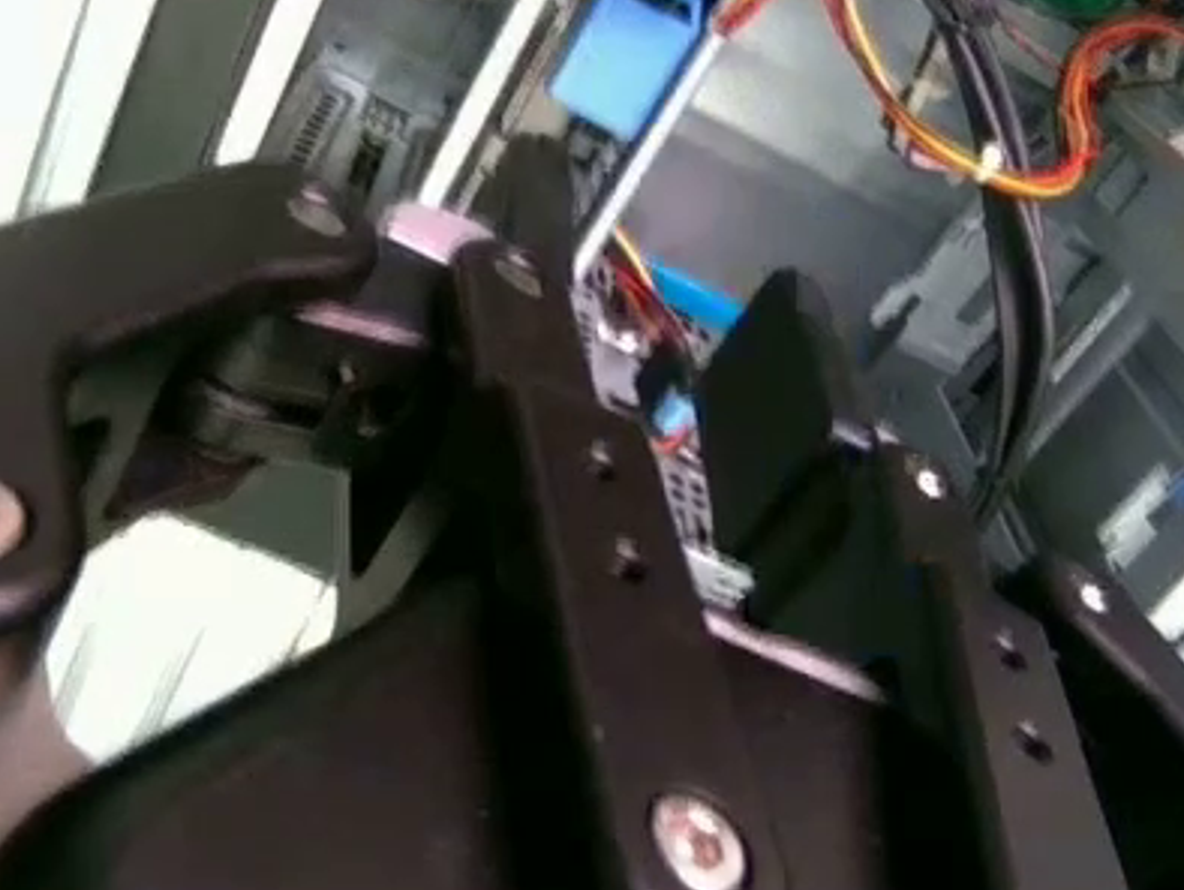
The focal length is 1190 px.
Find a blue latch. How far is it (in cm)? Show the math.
Location: (638, 34)
Opposite edges: (587, 6), (686, 58)
Size in the image = √((686 - 587)² + (58 - 6)²) = 112 px
Physical size ≈ 2.3 cm
Distance from the camera = focal length · physical size / size in the image = 1190 · 2.3 / 112 = 24.4 cm
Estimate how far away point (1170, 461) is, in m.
0.285
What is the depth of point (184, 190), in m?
0.104
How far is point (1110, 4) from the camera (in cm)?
37.0
